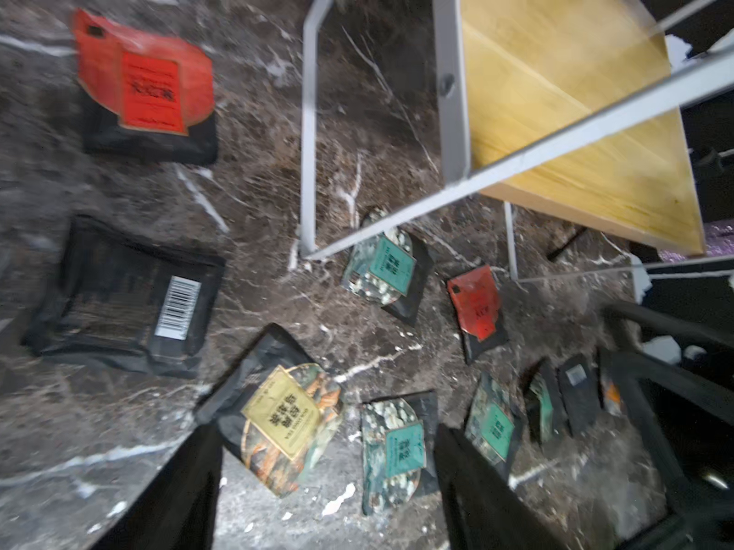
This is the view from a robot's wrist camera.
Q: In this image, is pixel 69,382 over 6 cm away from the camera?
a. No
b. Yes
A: b
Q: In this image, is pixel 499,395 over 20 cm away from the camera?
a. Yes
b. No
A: a
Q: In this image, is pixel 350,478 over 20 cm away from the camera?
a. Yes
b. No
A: a
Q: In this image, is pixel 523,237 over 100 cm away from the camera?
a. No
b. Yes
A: a
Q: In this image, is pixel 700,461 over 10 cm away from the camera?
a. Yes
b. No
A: a
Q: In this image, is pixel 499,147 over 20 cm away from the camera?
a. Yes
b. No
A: b
